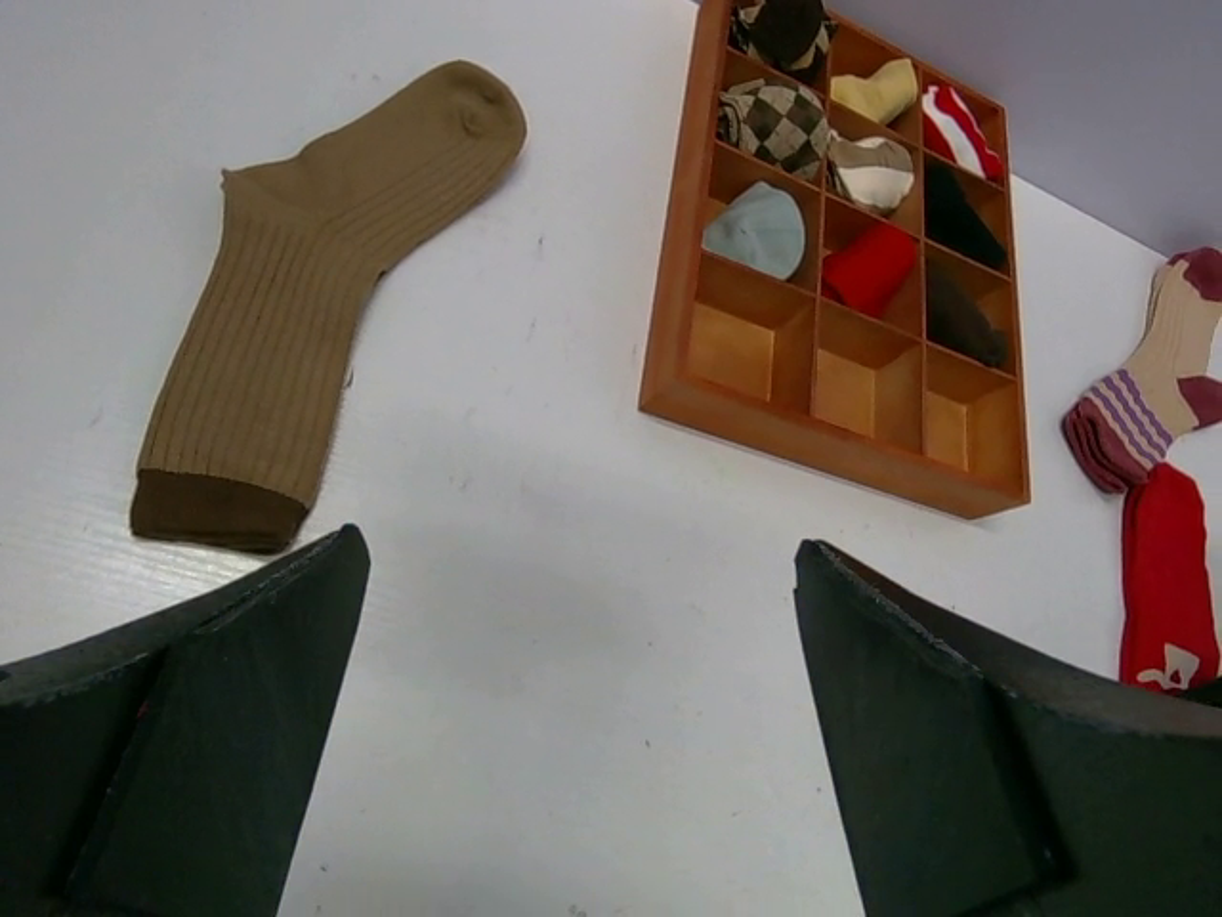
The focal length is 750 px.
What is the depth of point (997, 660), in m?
0.087
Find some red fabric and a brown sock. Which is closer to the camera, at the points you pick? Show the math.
Red fabric: at (867, 272), depth ≈ 48.4 cm
Brown sock: at (319, 220), depth ≈ 39.1 cm
Comparison: 39.1 < 48.4
Closer: brown sock
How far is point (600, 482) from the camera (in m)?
0.419
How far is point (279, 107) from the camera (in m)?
0.411
